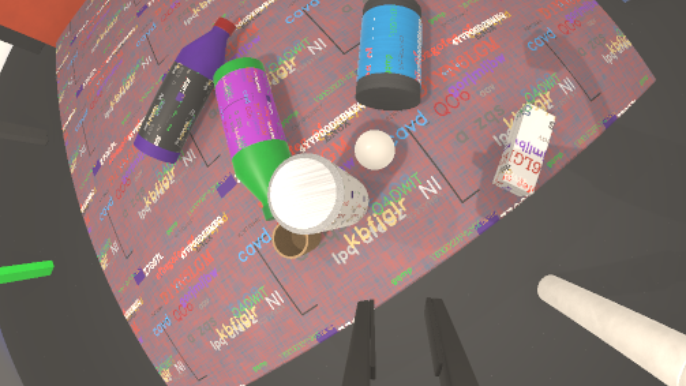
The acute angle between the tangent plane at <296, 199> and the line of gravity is 90°.
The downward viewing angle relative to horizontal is 78°.
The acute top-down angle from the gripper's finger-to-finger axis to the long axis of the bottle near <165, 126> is 59°.
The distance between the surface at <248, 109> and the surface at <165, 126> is 4.7 inches.
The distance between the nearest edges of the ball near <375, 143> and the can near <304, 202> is 0.6 inches.
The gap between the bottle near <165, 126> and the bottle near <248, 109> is 0.6 inches.
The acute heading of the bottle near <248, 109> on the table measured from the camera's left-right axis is 70°.
